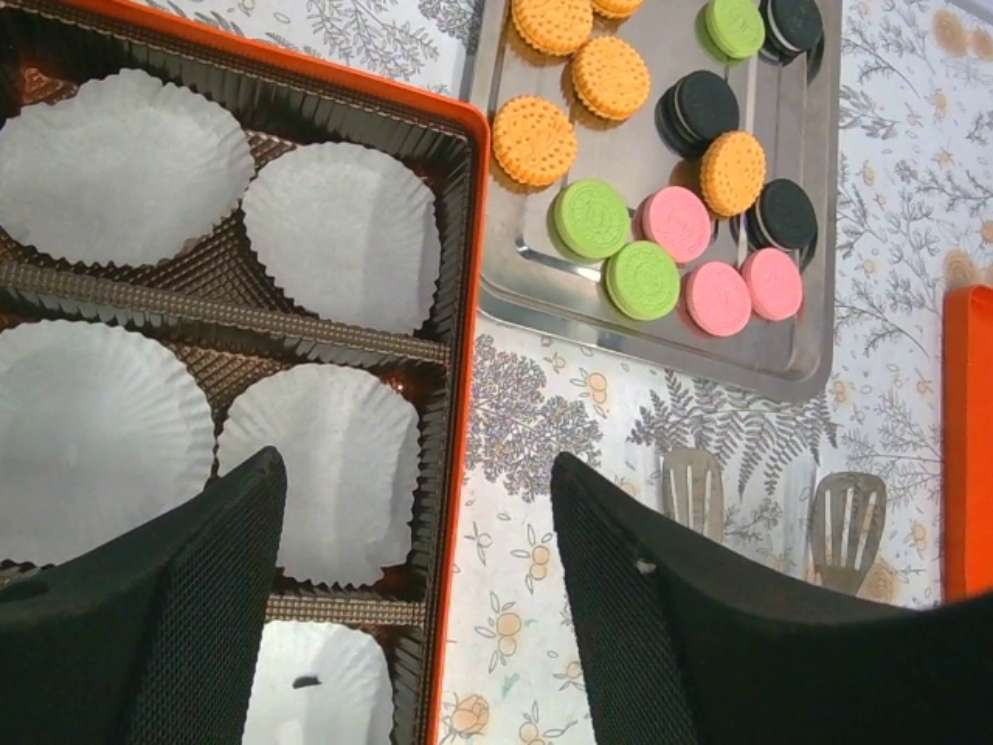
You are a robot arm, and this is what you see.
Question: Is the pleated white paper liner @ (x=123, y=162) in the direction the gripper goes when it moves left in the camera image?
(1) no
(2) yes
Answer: (2)

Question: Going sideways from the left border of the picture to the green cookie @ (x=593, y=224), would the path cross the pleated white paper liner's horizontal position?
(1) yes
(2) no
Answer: (1)

